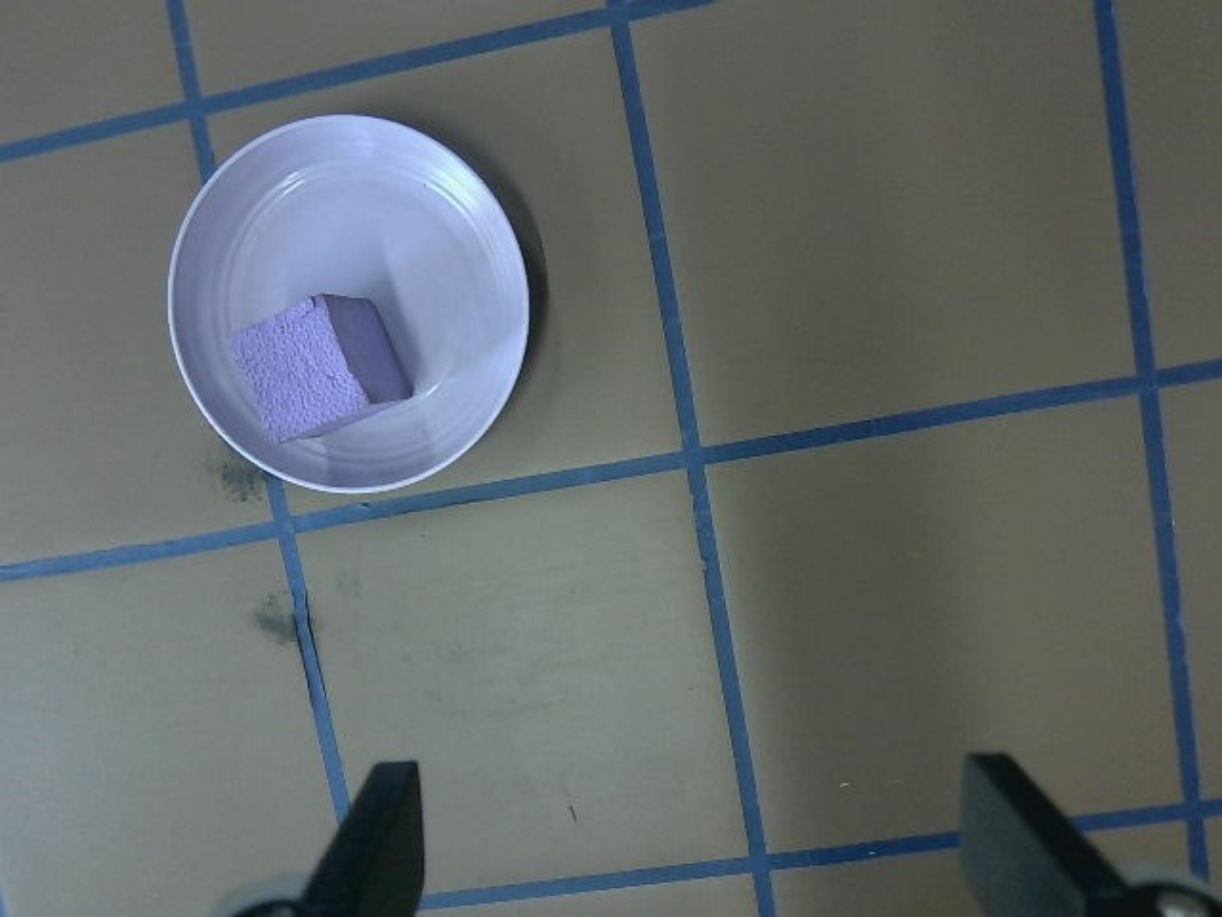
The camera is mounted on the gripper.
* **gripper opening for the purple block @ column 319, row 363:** 7.6 cm
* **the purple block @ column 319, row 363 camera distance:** 42.7 cm
